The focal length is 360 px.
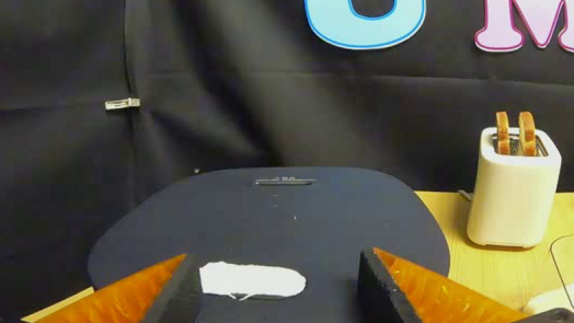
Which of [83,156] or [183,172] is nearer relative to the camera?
[83,156]

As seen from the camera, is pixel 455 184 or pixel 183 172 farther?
pixel 183 172

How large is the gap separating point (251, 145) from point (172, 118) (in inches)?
9.80

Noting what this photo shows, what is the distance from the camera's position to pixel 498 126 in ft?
1.539

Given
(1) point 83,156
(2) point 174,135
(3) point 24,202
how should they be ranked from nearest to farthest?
(3) point 24,202 → (1) point 83,156 → (2) point 174,135

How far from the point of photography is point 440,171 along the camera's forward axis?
29.98 inches

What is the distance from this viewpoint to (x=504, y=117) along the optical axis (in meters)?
0.474

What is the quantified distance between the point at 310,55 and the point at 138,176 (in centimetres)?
63.3

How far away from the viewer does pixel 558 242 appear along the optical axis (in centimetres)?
43.4

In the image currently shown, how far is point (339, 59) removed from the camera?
75.9cm

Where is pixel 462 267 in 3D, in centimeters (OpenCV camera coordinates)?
(25.3, 18.5, 44.7)

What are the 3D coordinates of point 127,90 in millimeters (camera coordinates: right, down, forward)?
(-459, -219, 912)

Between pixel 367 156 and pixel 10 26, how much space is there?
36.03 inches

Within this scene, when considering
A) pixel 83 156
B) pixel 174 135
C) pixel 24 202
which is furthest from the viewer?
pixel 174 135

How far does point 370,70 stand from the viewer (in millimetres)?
744

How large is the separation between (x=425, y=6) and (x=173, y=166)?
830mm

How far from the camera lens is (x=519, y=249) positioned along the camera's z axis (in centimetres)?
45.2

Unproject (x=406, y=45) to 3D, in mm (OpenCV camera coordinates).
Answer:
(267, -281, 697)

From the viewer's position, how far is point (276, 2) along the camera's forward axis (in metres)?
0.768

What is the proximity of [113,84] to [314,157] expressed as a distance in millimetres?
593

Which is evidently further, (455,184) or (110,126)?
(110,126)

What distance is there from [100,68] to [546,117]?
1.125 meters

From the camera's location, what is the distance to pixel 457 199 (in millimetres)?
685
